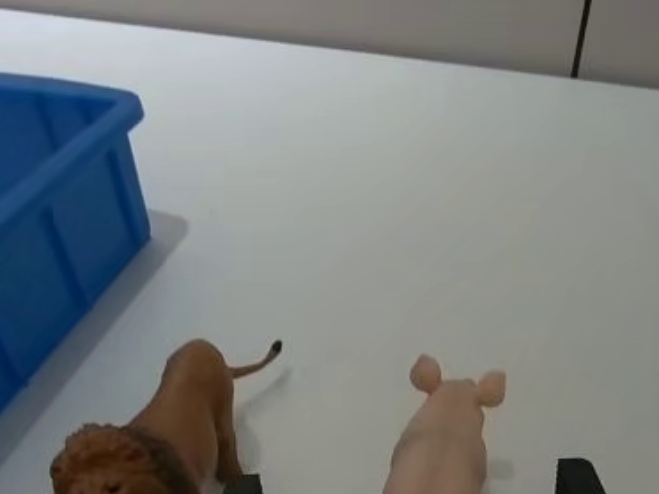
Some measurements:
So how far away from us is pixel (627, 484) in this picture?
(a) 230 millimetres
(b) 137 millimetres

a

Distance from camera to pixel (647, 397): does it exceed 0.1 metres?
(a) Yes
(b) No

a

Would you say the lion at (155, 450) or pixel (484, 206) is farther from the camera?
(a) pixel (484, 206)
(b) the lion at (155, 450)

a

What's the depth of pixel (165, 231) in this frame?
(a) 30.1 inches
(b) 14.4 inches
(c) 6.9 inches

b

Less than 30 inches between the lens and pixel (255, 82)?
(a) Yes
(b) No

a

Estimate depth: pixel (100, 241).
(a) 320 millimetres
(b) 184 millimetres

a

